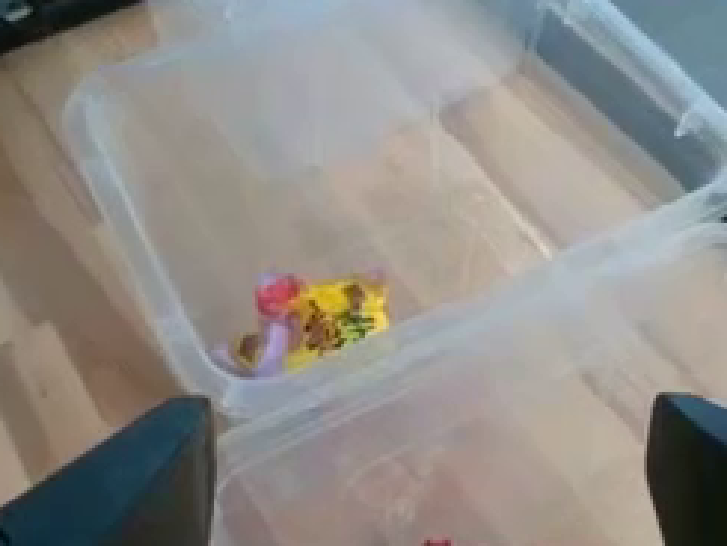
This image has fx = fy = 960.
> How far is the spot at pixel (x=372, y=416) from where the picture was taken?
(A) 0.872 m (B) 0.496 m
(B) 0.496 m
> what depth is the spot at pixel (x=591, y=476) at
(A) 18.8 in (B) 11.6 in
(A) 18.8 in
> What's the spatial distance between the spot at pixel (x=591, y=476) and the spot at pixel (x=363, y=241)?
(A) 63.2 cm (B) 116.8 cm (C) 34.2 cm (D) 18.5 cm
(D) 18.5 cm
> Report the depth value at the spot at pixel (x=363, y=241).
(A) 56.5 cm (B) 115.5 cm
(A) 56.5 cm
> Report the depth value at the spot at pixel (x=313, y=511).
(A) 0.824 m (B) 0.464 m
(B) 0.464 m
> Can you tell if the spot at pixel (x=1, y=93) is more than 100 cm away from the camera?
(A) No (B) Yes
(A) No
